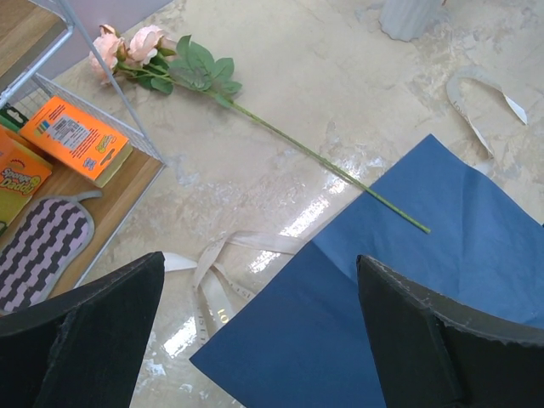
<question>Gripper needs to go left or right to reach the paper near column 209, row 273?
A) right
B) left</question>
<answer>B) left</answer>
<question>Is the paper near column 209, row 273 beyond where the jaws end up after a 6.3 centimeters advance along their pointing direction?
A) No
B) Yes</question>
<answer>B) Yes</answer>
